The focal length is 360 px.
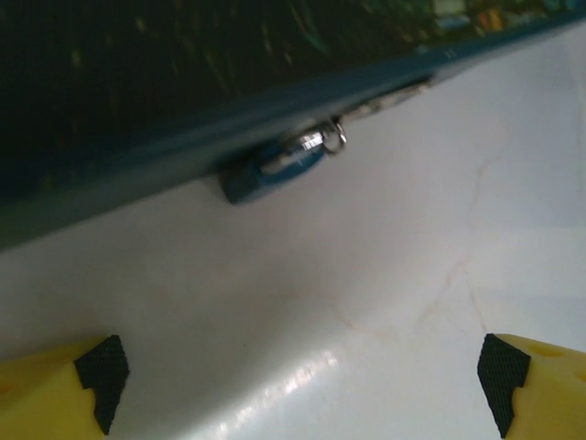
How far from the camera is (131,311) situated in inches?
3.82

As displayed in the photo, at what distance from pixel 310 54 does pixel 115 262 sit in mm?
80

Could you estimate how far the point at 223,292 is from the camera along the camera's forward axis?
11.0cm

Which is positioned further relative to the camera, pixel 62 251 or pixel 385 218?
pixel 385 218

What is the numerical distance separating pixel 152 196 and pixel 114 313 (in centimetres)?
3.3

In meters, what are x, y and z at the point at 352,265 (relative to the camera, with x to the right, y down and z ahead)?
(0.022, 0.017, 0.135)

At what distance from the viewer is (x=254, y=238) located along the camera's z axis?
11.6 centimetres

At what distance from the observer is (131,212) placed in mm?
99

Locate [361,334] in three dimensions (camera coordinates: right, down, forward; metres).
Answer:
(0.025, 0.043, 0.134)

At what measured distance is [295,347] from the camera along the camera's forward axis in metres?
0.120

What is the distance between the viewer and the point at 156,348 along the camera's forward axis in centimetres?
9.9

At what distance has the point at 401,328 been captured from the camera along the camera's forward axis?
14.4 cm

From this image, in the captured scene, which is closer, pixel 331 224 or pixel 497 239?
pixel 331 224

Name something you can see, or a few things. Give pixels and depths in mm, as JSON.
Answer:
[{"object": "silver shackle", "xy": [320, 141], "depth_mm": 78}, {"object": "padlock", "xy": [273, 170], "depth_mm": 88}]

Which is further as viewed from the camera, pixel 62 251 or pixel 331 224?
pixel 331 224

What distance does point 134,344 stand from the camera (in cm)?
9.7

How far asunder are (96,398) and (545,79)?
274 mm

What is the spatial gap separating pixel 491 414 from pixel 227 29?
7.76 inches
